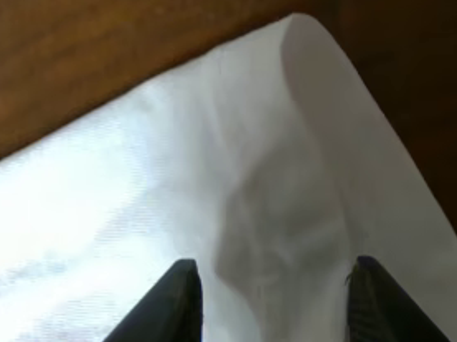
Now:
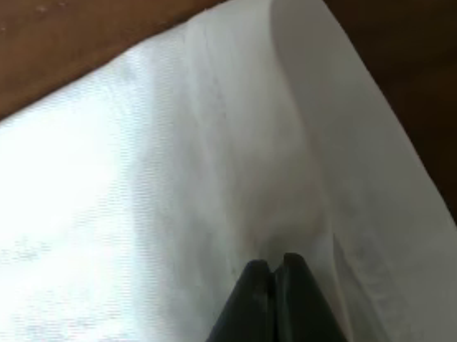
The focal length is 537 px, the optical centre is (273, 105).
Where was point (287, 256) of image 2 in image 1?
on the gripper
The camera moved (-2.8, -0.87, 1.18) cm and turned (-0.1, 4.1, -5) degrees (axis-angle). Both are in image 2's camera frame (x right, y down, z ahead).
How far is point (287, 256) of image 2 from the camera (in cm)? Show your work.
In image 1: it moves with the camera, so can't triangulate
Depth by eye ≈ 9.2 cm
